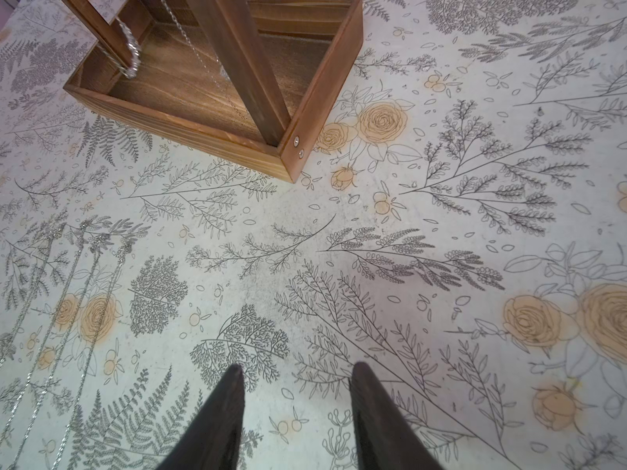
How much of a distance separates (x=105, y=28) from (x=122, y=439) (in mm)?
386

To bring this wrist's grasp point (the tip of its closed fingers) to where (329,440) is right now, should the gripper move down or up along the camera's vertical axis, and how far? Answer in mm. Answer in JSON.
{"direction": "down", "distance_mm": 67}

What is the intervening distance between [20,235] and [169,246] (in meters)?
0.208

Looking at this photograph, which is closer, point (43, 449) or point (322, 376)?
point (322, 376)

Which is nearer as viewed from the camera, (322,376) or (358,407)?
(358,407)

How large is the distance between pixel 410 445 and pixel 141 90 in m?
0.394

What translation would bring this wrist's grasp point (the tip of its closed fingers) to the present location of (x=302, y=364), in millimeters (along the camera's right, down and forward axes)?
(-2, 32, 82)

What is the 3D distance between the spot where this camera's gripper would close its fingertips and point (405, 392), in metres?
0.097

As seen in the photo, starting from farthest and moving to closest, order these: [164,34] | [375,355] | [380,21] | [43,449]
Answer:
[164,34] → [380,21] → [43,449] → [375,355]

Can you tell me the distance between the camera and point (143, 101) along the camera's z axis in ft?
0.975

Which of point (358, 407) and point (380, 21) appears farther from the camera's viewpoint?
point (380, 21)

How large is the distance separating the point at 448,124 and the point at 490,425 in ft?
0.607

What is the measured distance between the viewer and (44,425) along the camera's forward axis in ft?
0.656

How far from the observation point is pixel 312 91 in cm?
20.2

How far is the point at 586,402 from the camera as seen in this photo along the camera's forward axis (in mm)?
147

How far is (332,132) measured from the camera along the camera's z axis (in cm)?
23.0

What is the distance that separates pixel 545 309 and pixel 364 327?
0.335ft

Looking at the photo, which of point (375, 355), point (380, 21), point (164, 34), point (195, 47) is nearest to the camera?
point (375, 355)

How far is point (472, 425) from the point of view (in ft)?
0.500

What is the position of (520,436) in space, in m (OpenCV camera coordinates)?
(0.107, 0.098, 0.147)

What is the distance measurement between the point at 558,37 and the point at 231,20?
250 millimetres

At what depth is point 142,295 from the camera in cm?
21.9

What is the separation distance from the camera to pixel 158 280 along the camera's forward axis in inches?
8.66

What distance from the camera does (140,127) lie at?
0.276 metres

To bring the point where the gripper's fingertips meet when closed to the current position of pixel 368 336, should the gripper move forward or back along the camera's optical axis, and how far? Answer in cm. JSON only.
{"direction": "forward", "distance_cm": 7.9}

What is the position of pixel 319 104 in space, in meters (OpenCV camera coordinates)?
(0.004, -0.100, 0.216)

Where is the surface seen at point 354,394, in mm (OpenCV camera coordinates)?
(14, 53, 96)
